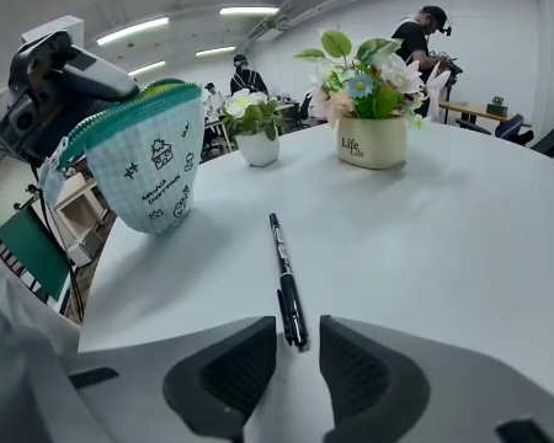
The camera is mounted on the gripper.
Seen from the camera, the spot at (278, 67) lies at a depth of 4.30 m.
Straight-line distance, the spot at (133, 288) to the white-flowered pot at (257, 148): 0.30 m.
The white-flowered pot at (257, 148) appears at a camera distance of 0.35 m.
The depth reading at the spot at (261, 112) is 0.32 m.
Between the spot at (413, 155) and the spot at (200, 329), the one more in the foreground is the spot at (200, 329).
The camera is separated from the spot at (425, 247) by 0.13 m.
